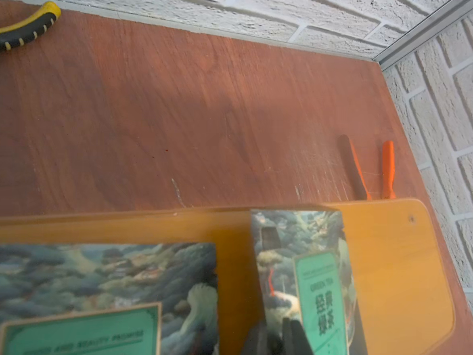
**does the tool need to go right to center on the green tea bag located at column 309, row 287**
yes

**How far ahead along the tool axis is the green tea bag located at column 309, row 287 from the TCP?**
0.5 inches

